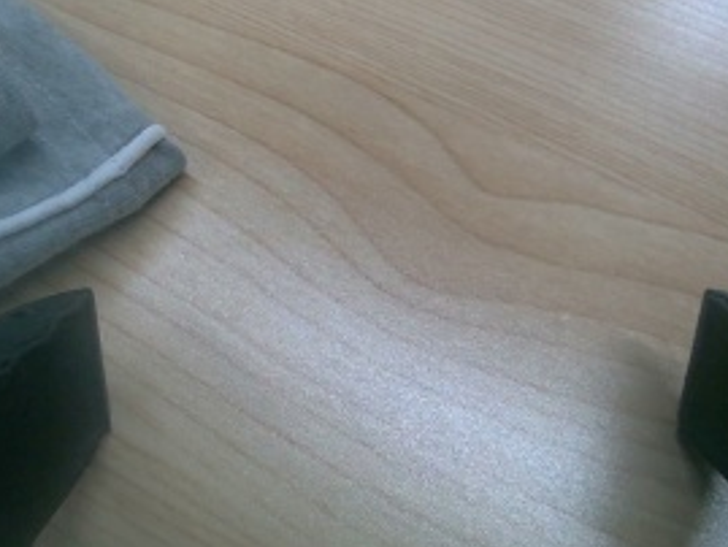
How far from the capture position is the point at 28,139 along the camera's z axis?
98mm

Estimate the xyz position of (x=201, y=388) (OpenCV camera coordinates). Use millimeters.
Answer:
(-27, 19, 97)

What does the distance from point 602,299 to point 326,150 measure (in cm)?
6.0

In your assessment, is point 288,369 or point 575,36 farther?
point 575,36

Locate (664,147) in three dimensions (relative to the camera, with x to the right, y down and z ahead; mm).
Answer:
(62, -26, 124)

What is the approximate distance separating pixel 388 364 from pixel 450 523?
2.7 cm

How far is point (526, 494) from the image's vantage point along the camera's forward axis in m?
0.092

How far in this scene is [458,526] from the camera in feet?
0.293

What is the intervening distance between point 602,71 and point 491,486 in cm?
9.4

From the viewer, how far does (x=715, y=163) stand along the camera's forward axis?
0.401 feet

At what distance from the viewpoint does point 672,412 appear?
0.098m

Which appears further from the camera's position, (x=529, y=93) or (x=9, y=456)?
(x=529, y=93)

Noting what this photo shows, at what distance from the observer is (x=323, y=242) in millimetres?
110

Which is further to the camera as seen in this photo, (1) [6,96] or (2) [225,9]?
(2) [225,9]

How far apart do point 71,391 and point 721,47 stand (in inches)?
5.92

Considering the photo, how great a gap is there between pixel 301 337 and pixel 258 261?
0.017 m

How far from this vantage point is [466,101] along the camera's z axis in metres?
0.127

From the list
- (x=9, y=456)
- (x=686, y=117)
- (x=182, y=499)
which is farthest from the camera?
(x=686, y=117)

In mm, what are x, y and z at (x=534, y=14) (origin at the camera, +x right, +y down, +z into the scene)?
(40, -61, 140)

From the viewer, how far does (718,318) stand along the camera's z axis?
80 mm

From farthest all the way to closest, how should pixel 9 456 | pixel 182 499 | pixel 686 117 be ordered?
pixel 686 117
pixel 182 499
pixel 9 456

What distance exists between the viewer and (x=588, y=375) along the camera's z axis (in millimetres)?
101
